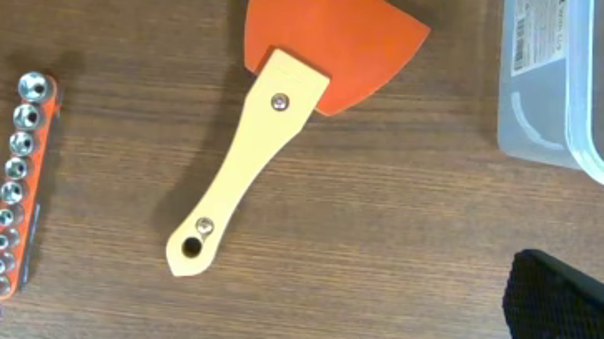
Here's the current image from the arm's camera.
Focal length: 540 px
> Measured directly from the gripper's fingertips, is the wooden handle at most 3.8 inches away?
no
> The orange scraper right or left of gripper?
right
